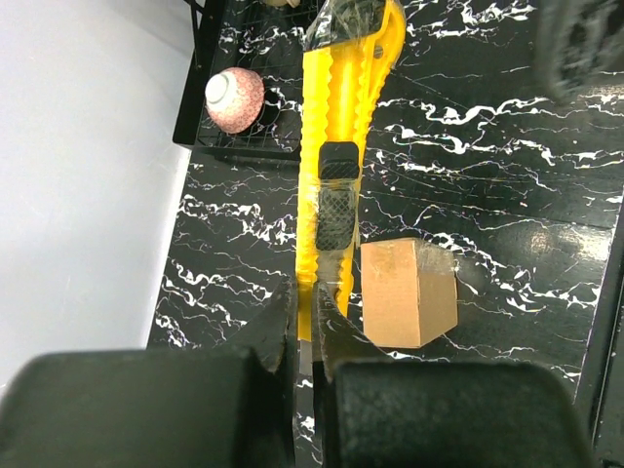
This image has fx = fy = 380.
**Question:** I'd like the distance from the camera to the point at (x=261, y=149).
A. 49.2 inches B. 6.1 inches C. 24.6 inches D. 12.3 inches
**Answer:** C. 24.6 inches

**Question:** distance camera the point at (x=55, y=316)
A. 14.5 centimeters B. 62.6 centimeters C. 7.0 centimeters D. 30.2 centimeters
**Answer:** B. 62.6 centimeters

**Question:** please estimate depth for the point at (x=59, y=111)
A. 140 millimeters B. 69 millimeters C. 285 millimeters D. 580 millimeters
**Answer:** D. 580 millimeters

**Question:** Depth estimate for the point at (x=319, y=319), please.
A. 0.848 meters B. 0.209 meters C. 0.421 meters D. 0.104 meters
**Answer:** D. 0.104 meters

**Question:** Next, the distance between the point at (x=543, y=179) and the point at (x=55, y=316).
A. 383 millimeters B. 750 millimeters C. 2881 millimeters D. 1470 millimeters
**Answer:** B. 750 millimeters

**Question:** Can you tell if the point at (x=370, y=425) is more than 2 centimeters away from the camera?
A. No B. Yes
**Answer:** B. Yes

